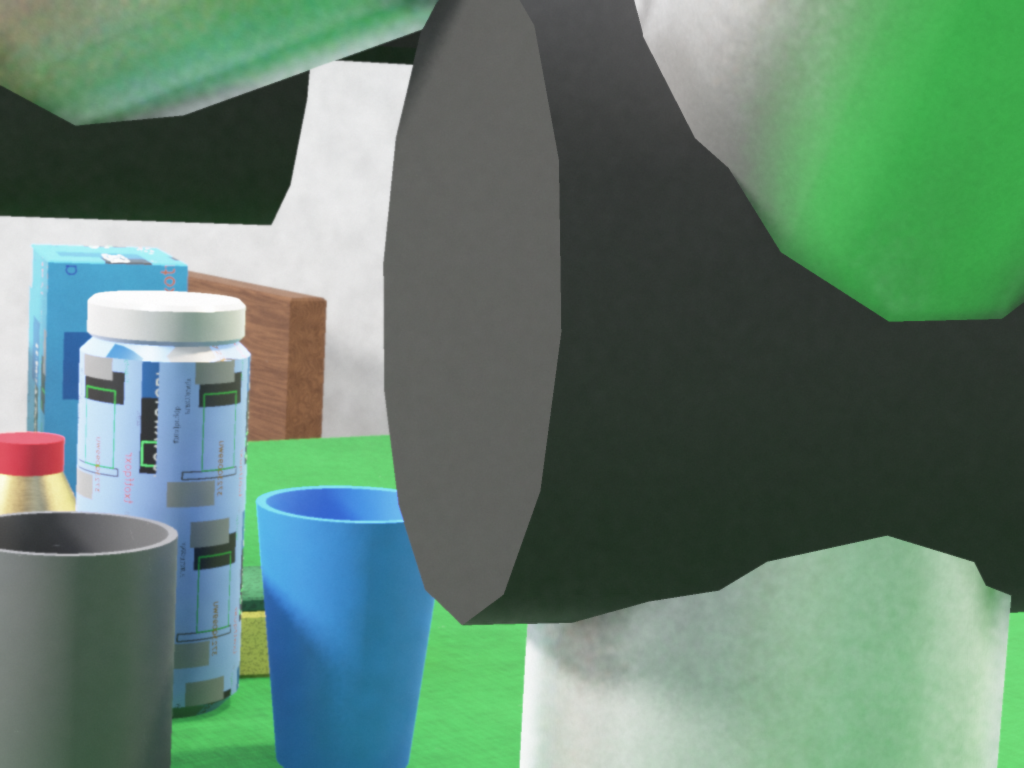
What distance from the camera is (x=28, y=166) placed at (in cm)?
40.3

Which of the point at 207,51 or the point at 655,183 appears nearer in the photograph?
the point at 655,183

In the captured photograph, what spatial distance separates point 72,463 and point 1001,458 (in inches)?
26.04

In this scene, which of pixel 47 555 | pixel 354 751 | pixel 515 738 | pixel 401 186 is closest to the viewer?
pixel 401 186

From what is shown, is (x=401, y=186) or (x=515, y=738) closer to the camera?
(x=401, y=186)

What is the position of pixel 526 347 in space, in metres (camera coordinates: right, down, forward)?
(0.002, -0.005, 0.280)

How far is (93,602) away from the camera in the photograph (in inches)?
25.95

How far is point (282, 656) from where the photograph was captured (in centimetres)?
70.4

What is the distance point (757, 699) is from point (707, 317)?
6.1 cm

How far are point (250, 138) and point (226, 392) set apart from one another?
35.4cm

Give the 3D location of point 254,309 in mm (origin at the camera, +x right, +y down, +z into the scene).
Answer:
(-360, -104, 2896)

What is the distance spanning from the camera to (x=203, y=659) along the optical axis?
0.762 m

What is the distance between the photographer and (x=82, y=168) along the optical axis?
0.406 m

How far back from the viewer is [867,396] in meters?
0.282

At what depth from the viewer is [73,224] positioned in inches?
133.42

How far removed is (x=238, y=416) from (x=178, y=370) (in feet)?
0.108

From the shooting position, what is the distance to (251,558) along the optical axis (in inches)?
41.12
